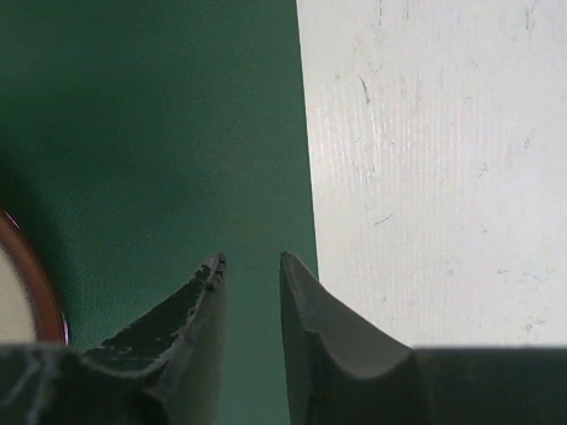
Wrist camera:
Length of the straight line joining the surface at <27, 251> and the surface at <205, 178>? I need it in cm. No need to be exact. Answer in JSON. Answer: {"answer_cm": 8}
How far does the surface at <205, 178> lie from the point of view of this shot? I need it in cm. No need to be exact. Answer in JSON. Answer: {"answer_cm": 22}
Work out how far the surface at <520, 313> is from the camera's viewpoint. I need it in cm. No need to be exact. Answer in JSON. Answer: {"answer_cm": 31}
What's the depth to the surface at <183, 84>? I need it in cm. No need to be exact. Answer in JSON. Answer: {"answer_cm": 21}
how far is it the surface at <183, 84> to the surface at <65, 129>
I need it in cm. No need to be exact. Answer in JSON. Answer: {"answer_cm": 5}
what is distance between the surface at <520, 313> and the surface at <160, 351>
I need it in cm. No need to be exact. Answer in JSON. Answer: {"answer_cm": 29}
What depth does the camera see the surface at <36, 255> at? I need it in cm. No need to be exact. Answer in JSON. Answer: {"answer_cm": 19}
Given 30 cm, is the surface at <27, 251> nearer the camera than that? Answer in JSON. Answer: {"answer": true}
